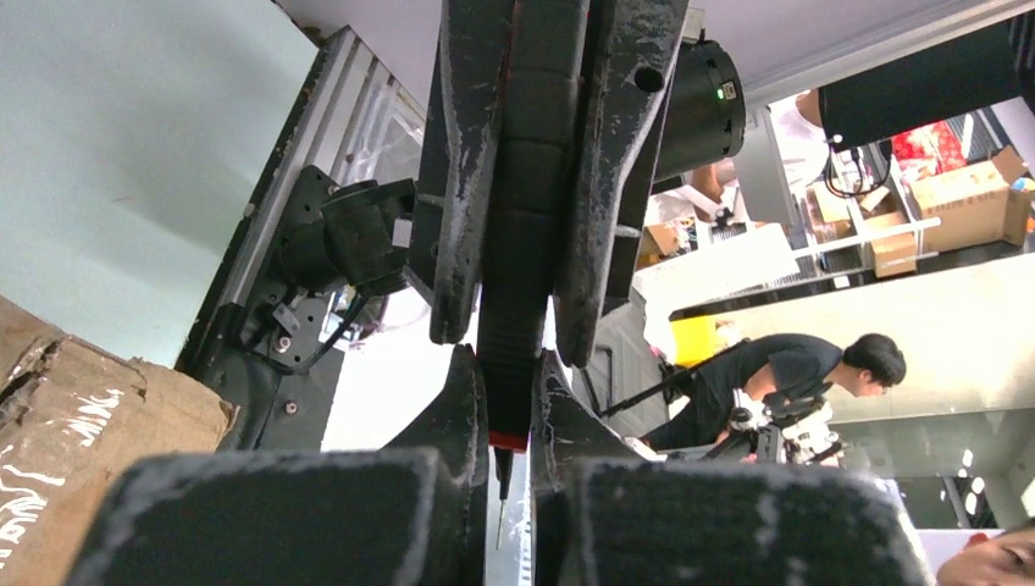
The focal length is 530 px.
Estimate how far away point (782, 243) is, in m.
3.764
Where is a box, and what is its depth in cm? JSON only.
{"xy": [964, 195], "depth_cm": 341.7}
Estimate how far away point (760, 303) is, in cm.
419.0
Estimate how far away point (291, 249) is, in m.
0.455
